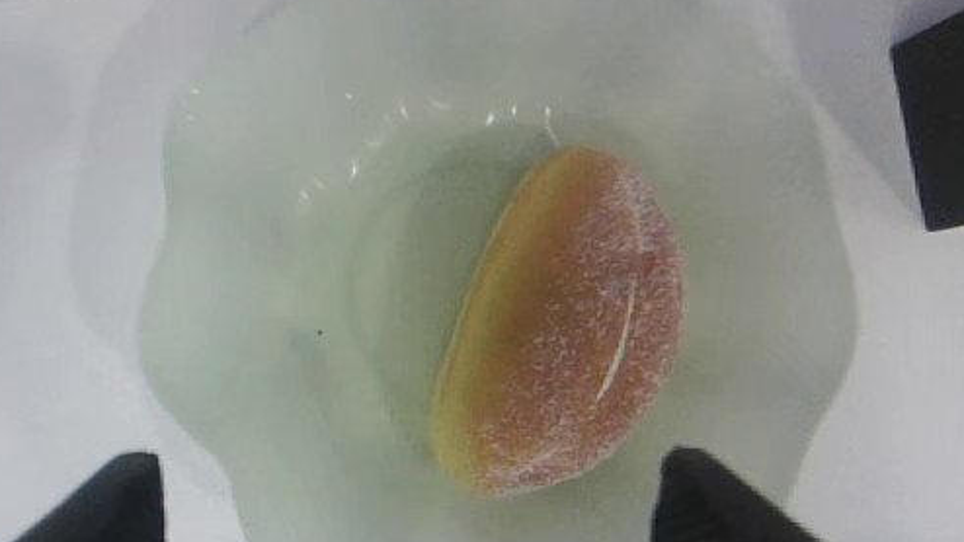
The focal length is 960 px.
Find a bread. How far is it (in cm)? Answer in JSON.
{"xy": [566, 320], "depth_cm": 27.2}
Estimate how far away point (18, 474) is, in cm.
31.7
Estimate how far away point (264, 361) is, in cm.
31.1
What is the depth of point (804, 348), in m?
0.298
